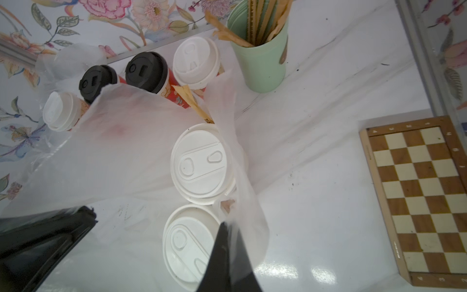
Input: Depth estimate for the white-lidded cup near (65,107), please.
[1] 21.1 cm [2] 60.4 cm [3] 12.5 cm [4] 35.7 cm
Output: 4
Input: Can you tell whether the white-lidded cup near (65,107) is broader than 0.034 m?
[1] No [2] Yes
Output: 2
